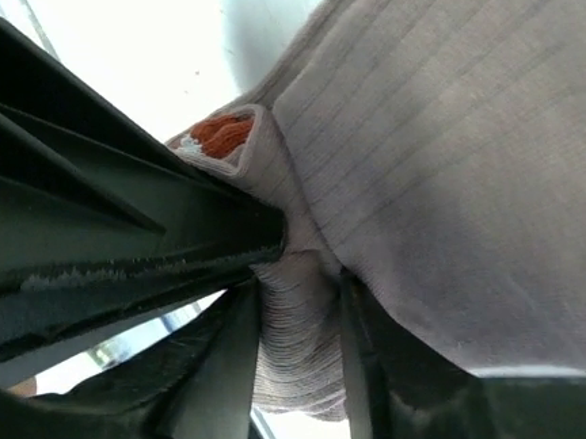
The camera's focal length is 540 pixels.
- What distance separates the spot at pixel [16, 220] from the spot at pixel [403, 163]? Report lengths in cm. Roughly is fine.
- 7 centimeters
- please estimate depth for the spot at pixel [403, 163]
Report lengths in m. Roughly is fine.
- 0.11 meters
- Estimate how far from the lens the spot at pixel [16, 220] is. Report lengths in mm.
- 87 millimeters
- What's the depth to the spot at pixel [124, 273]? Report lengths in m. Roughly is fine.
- 0.09 meters
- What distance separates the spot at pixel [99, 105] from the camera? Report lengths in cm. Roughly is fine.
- 11 centimeters
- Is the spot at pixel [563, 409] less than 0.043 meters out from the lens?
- yes
